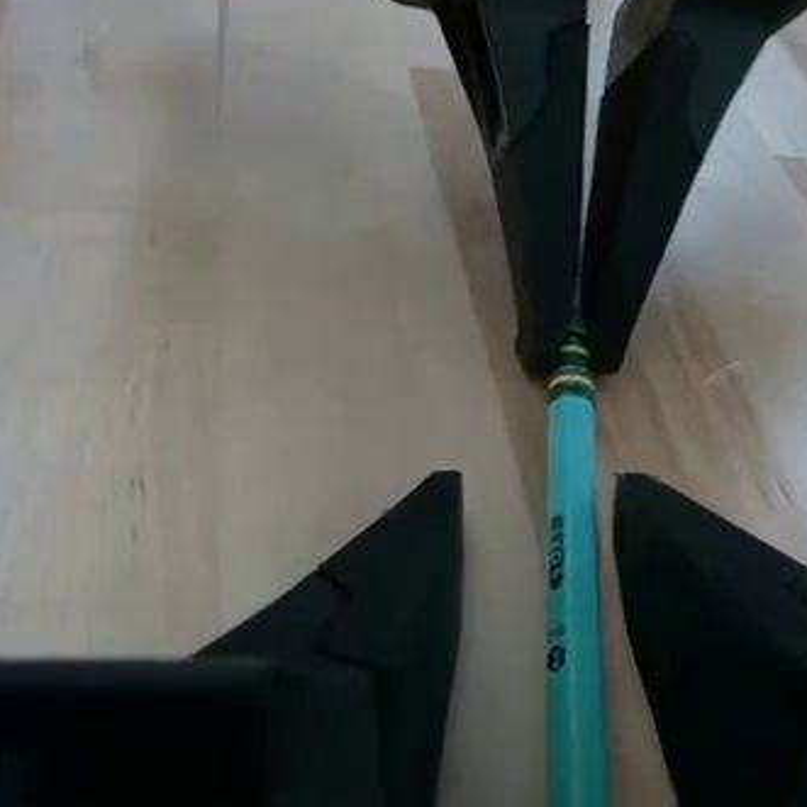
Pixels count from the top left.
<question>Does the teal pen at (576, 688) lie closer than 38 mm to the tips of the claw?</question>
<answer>yep</answer>
